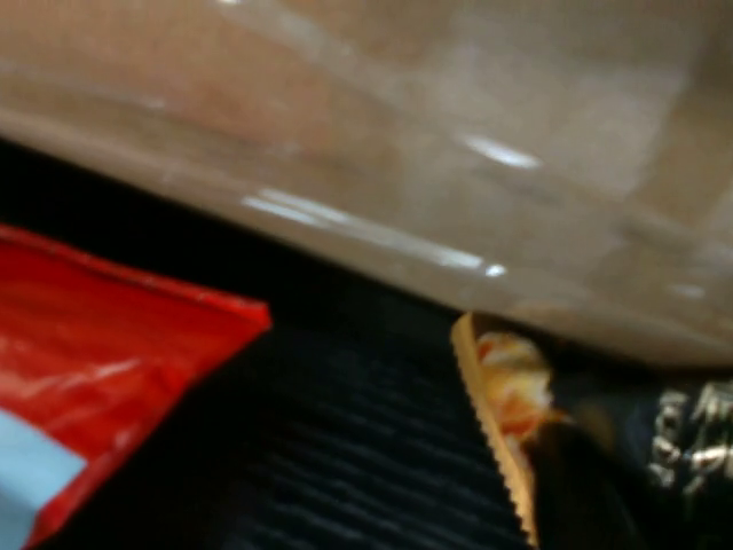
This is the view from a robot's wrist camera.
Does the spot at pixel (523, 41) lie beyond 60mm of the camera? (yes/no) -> yes
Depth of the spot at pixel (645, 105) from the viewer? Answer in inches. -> Looks like 4.9in.
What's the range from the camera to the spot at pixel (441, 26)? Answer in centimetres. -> Maybe 12.2cm.
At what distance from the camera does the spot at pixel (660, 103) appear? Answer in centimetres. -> About 12.3cm.
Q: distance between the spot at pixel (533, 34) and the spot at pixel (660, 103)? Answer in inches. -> Around 1.0in.
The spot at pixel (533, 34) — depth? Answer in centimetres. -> Around 12.0cm.
